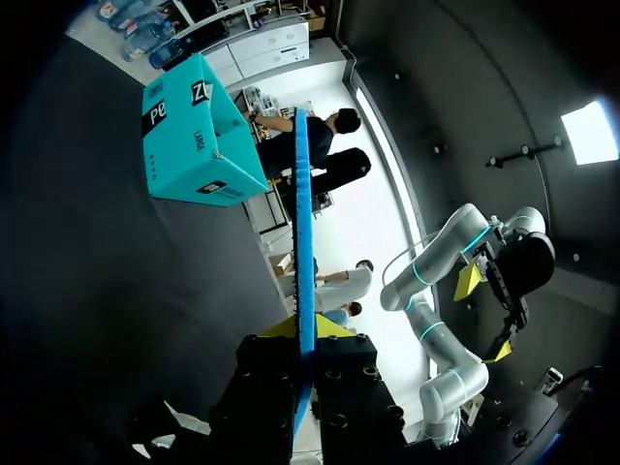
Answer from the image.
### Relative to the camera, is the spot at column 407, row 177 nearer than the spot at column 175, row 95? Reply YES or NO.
NO

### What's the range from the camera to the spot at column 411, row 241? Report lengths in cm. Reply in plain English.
Roughly 316cm.

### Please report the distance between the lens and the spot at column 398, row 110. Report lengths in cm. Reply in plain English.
That's 265cm.

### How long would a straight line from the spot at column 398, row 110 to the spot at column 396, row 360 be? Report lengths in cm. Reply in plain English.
Straight line: 468cm.

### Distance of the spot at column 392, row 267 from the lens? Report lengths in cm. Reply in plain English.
I'd estimate 325cm.

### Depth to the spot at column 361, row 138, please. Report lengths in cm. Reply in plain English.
Roughly 313cm from the viewpoint.

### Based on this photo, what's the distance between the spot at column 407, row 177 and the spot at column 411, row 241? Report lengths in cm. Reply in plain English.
Roughly 108cm.

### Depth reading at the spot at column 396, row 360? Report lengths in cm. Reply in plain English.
Approximately 337cm.

